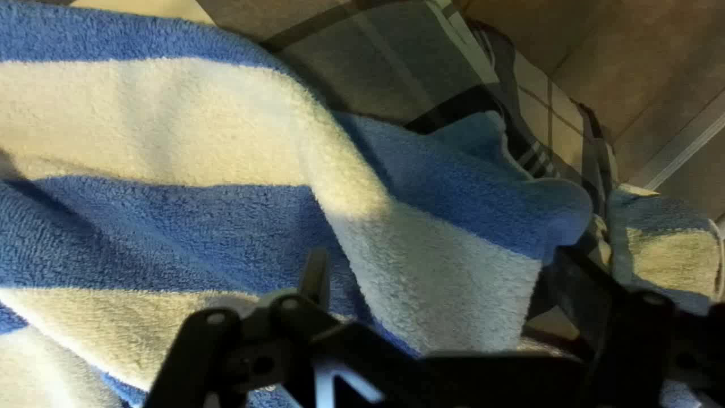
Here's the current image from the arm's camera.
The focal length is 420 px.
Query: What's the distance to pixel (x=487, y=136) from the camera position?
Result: Looks like 11.8 inches.
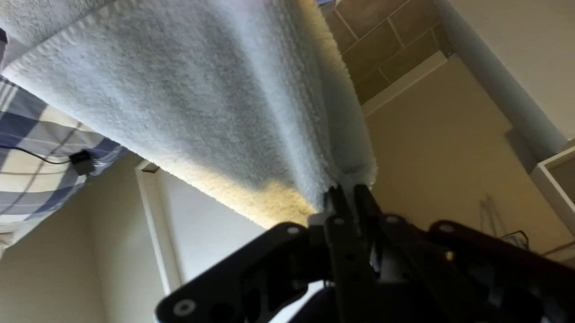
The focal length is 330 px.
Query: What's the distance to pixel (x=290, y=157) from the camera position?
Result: Looks like 6.5 inches.
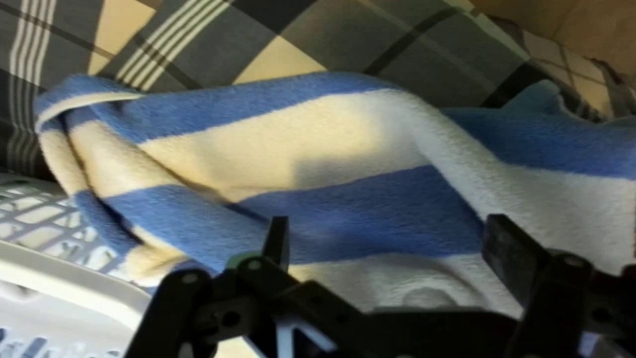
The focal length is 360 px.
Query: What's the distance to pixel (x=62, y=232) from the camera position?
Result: Looks like 16.3 inches.
